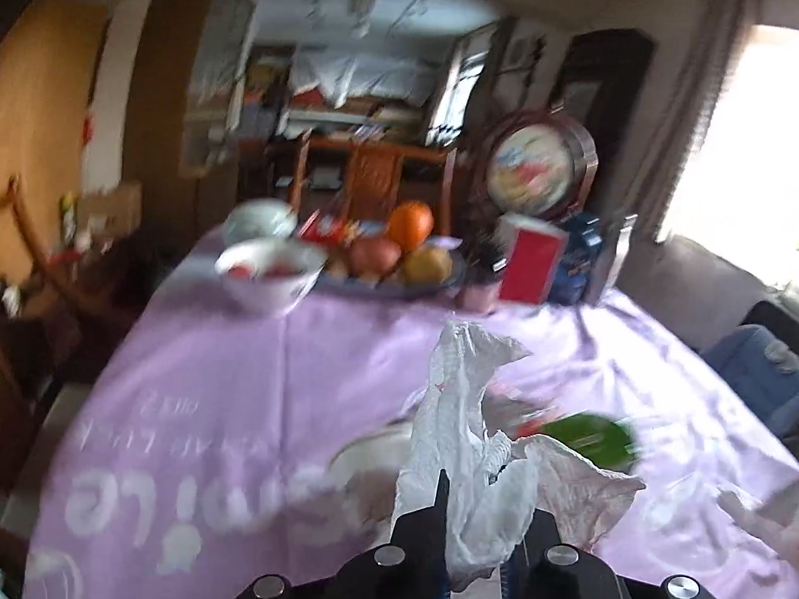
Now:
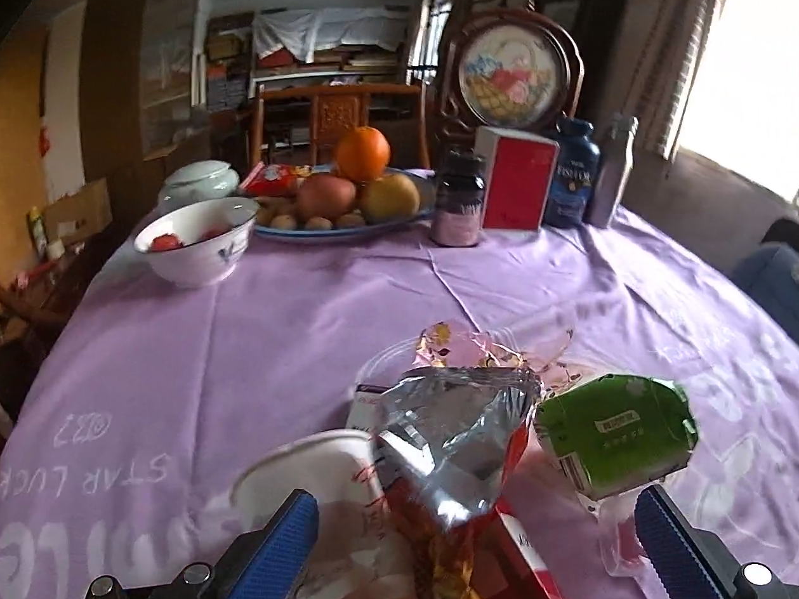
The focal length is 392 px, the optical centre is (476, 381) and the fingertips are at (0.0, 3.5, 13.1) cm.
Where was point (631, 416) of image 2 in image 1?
[591, 439]
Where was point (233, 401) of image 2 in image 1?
[311, 406]
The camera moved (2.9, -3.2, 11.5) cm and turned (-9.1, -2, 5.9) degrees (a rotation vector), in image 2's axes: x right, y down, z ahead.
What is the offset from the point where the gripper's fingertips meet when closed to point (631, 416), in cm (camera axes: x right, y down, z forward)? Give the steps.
Same point in image 1: (591, 439)
Lens distortion: small
Corrected for the turn = (591, 439) rotated by (9.1, 2, -5.9) degrees = (607, 364)
Shift in y = 364 − 416 = -52 px
Pixels from centre = 364 − 381 = -17 px
Depth = (focal length × move down − pixels from centre × move ahead) ÷ shift = (392 × (-3.2) − (-17) × 11.5) ÷ (-52) = (-1254.4 − (-195.5)) ÷ (-52) = -1058.9 ÷ (-52) = 20.4 cm
Right of the camera ≈ 8.6 cm
Down from the camera ≈ 1.9 cm
Offset = (right, down, depth) − fingertips = (8.6, 1.9, 20.4) − (0.0, 3.5, 13.1) = (8.6, -1.6, 7.3) cm
Would the fingertips close on that exact spot? no
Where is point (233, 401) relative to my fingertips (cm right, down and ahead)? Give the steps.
Same point in image 1: (311, 406)
Lens distortion: too large to triangulate
Estimated depth ≈ 24.2 cm
Right of the camera ≈ -17.5 cm
Down from the camera ≈ 1.5 cm
Offset = (right, down, depth) − fingertips = (-17.5, 1.5, 24.2) − (0.0, 3.5, 13.1) = (-17.5, -2.0, 11.1) cm
Would the fingertips close on that exact spot? no
